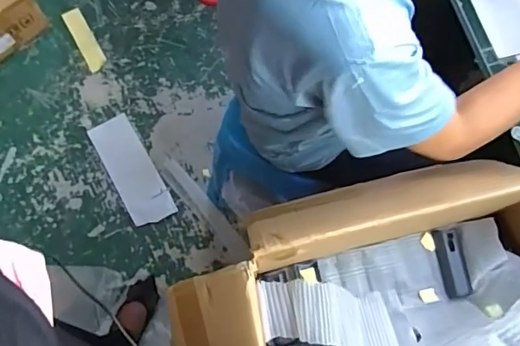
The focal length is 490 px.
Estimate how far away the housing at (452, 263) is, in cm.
75.3
